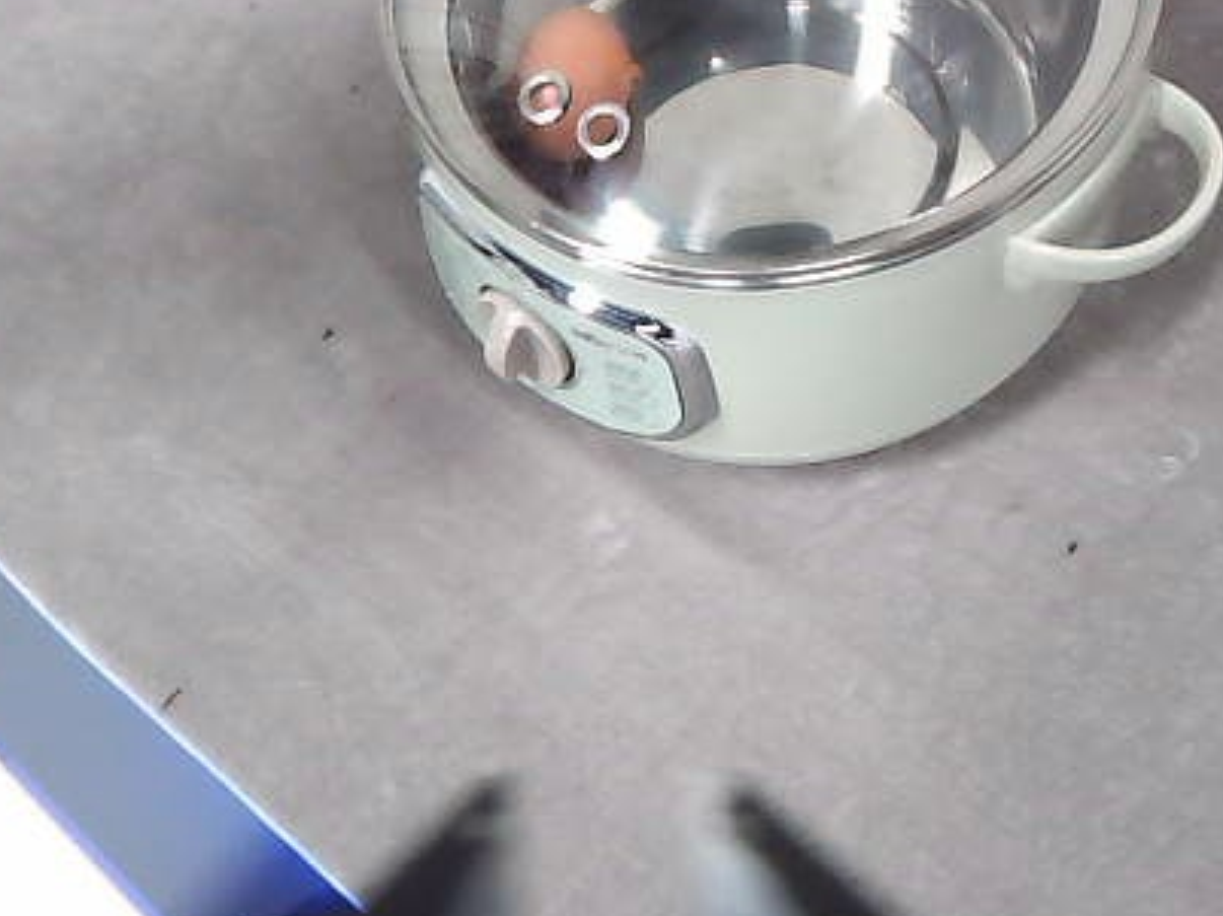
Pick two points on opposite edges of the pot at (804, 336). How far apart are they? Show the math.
Physical span ≈ 23.8 cm
Opposite edges: (418, 143), (1221, 143)
Apparent span = 1221 − 418 = 803 px
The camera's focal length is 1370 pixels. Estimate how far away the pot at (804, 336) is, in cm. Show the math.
Distance = focal length × physical span ÷ apparent span = 1370 × 23.8 ÷ 803 = 40.6 cm
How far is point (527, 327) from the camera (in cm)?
43.1
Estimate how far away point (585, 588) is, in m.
0.501
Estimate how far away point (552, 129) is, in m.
0.414
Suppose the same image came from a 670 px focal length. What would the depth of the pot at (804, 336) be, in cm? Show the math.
Distance = focal length × physical span ÷ apparent span = 670 × 23.8 ÷ 803 = 19.9 cm
